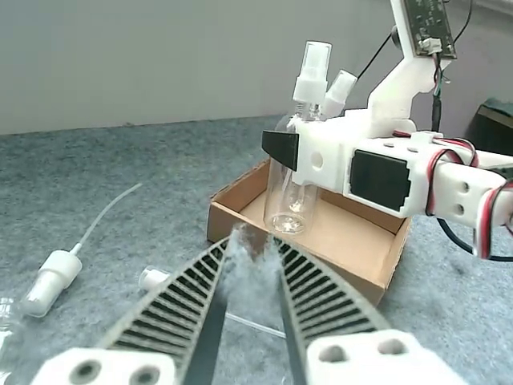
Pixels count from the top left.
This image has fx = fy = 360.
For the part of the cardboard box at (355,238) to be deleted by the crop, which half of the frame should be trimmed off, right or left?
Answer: right
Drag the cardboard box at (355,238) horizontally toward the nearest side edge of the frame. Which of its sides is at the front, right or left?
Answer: right
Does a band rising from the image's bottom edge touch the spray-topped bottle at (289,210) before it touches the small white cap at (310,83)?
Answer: yes
